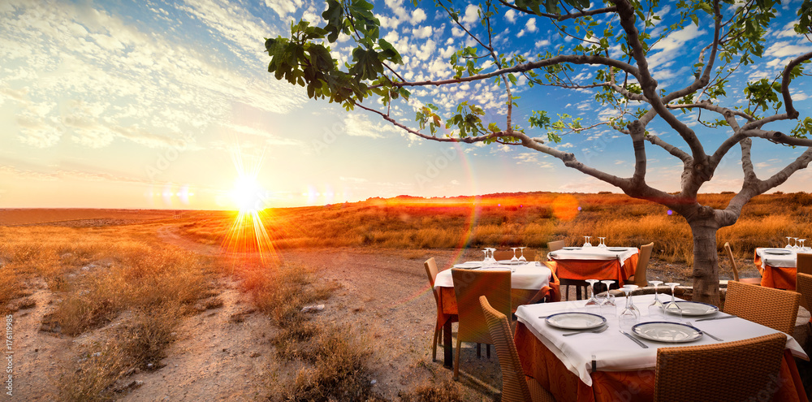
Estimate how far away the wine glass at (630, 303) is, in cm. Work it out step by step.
Edges: (630, 284), (632, 315)
Physical span ≈ 20.3 cm
Span in the image = √((632 - 630)² + (315 - 284)²) = 31 px
Focal length ≈ 320 px
Distance from the camera = focal length × physical span / span in the image = 320 × 20.3 / 31 = 209.5 cm
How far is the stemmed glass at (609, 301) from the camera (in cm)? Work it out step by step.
Edges: (606, 280), (607, 319)
Physical span ≈ 29.4 cm
Span in the image = √((607 - 606)² + (319 - 280)²) = 39 px
Distance from the camera = focal length × physical span / span in the image = 320 × 29.4 / 39 = 241.2 cm
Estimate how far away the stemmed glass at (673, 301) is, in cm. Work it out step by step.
Edges: (679, 283), (679, 319)
Physical span ≈ 24.9 cm
Span in the image = 319 - 283 = 36 px
Distance from the camera = focal length × physical span / span in the image = 320 × 24.9 / 36 = 221.3 cm
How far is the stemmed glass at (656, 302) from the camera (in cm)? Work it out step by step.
Edges: (655, 280), (655, 315)
Physical span ≈ 25.1 cm
Span in the image = 315 - 280 = 35 px
Distance from the camera = focal length × physical span / span in the image = 320 × 25.1 / 35 = 229.5 cm
